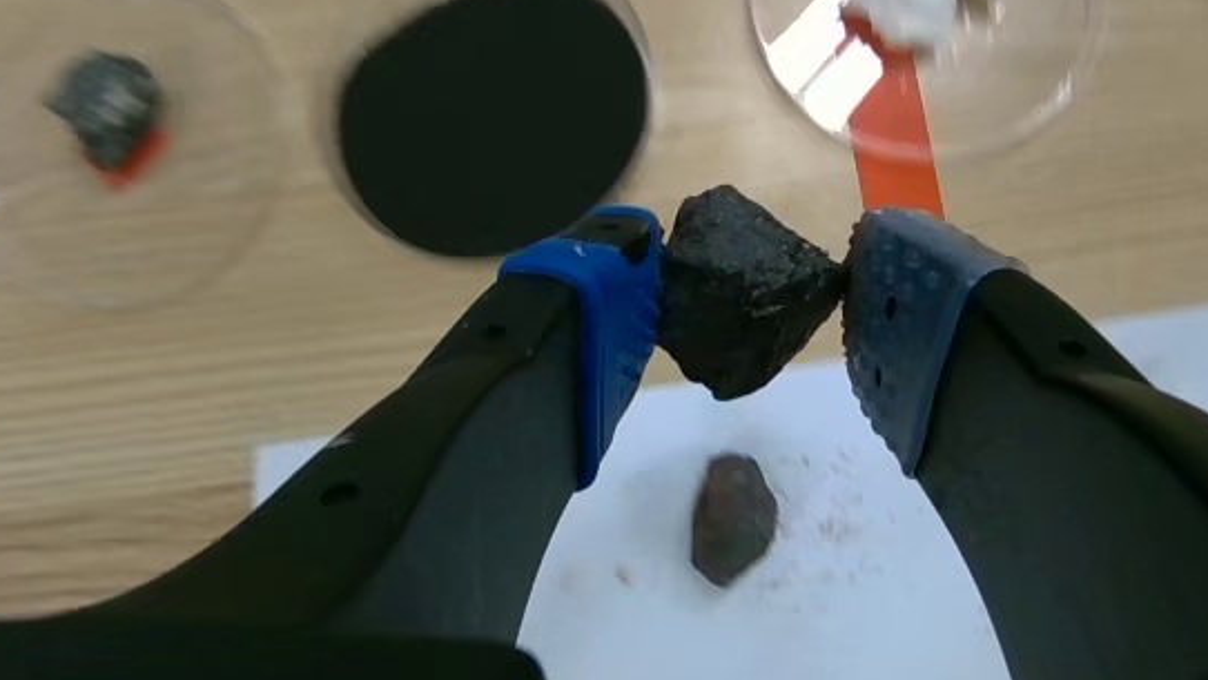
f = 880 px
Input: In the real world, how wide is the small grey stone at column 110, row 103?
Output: ~2.4 cm
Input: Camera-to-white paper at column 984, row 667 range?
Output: ~20.6 cm
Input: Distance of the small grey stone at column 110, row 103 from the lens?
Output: ~21.8 cm
